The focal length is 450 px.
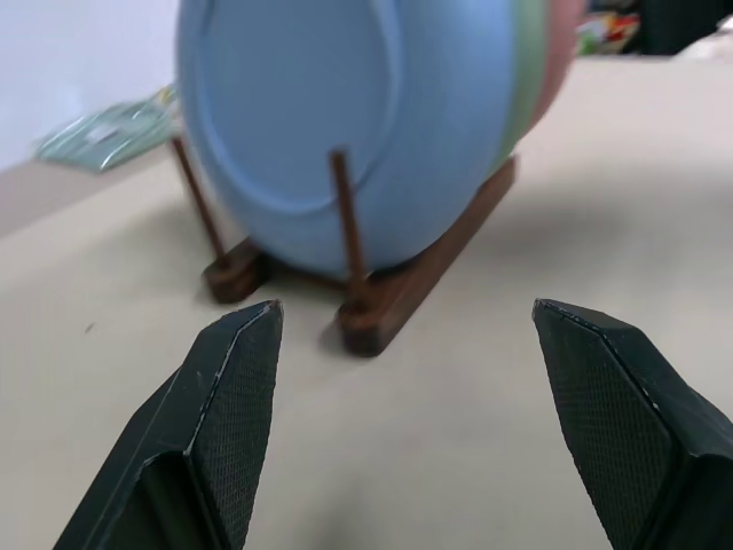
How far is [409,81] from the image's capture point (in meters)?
0.181

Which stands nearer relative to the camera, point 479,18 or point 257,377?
point 257,377

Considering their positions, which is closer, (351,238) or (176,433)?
(176,433)

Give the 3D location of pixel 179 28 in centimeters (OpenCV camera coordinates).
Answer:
(-10.2, -13.7, 24.6)

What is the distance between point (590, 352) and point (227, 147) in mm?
219

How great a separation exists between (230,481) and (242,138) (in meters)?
0.204

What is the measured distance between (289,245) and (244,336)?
169mm

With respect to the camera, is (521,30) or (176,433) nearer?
(176,433)

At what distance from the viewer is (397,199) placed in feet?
0.669

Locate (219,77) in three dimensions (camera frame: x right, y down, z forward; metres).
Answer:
(-0.076, -0.105, 0.236)

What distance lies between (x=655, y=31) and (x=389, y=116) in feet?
3.225

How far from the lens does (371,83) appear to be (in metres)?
0.188

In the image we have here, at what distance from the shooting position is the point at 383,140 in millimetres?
193

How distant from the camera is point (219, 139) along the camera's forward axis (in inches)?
9.75

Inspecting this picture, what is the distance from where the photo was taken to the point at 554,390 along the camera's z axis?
0.313 feet

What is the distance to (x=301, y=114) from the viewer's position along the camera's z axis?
212 millimetres

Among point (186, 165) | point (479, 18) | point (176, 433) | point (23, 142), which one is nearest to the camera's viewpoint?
point (176, 433)

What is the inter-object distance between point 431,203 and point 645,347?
0.144 meters

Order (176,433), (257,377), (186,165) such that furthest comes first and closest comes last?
(186,165)
(257,377)
(176,433)

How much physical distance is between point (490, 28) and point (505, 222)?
141 mm

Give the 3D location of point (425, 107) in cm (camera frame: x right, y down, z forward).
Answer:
(2.4, -6.9, 18.4)

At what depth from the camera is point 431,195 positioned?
0.670 feet

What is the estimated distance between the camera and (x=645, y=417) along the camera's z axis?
0.209ft
